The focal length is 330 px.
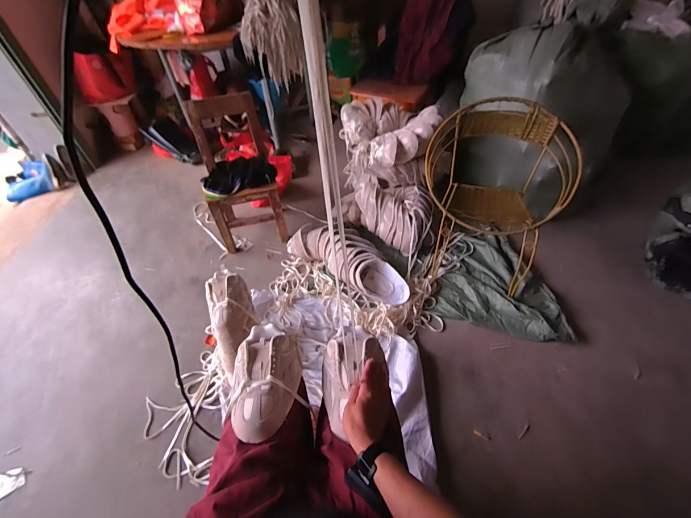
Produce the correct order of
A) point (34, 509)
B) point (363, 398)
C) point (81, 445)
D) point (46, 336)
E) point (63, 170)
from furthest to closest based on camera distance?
point (63, 170) > point (46, 336) > point (81, 445) > point (34, 509) > point (363, 398)

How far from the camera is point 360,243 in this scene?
1.514 m

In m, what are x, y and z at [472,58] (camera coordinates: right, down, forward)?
(0.705, -1.112, 1.829)

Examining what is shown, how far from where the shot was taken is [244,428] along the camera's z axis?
61.4 centimetres

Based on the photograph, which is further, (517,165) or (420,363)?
(517,165)

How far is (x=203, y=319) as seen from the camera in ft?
4.471

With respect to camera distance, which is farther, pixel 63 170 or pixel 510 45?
pixel 63 170

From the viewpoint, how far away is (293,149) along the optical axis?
244.7cm

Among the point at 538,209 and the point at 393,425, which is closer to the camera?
the point at 393,425

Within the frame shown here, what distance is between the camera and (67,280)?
1.582m

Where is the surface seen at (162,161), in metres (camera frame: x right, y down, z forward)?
(-1.349, -0.717, 2.424)

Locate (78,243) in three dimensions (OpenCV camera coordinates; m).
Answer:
(-1.461, -0.086, 1.803)

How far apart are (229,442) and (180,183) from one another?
203.5cm

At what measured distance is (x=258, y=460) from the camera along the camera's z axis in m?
0.573

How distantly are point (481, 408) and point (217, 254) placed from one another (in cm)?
138.0

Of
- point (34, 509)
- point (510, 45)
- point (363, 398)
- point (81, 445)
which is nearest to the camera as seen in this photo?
point (363, 398)

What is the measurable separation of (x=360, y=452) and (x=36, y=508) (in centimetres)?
99.7

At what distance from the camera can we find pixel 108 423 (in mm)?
1064

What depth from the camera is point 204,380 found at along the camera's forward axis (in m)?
1.159

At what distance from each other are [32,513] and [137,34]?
6.895 feet

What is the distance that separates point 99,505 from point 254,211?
142.2 cm

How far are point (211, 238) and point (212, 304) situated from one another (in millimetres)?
762

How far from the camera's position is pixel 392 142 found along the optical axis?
1.539 meters
